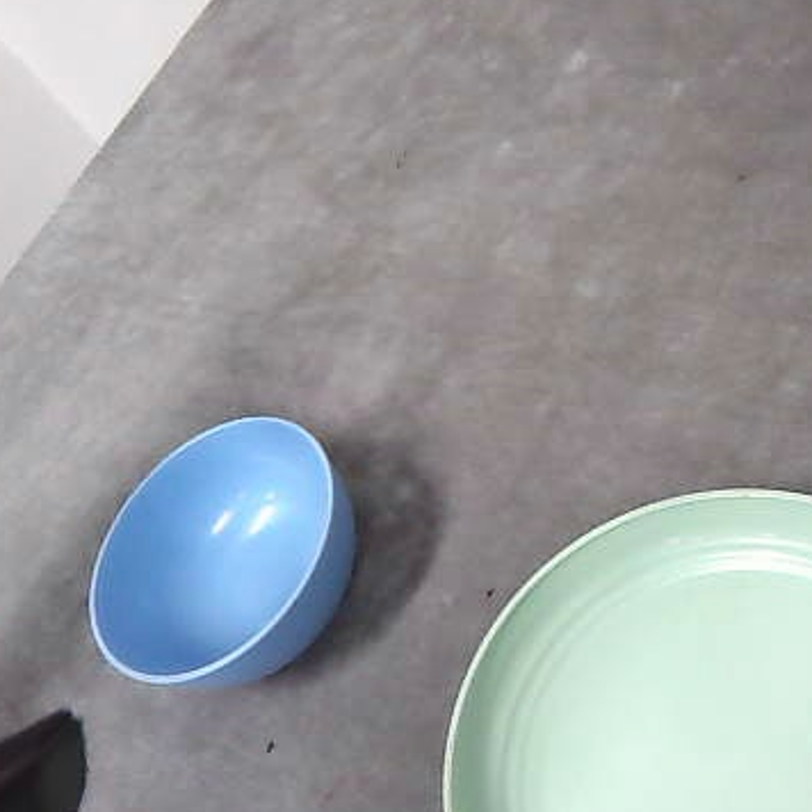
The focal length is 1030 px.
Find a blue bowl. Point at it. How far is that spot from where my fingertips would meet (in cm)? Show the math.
Where the fingertips would meet: at (468, 740), depth ≈ 12.3 cm
Blue bowl: at (222, 571), depth ≈ 52.4 cm
Forward = object depth - fingertip depth = 52.4 - 12.3 = 40.1 cm
Right of the fingertips ≈ -12.2 cm
Down from the fingertips ≈ 1.0 cm
Distance = sqrt(forward^2 + right^2 + down^2) = sqrt(40.1^2 + (-12.2)^2 + 1.0^2) = 41.9 cm
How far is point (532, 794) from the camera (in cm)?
38.6
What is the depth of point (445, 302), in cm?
56.2
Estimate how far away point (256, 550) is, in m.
0.52
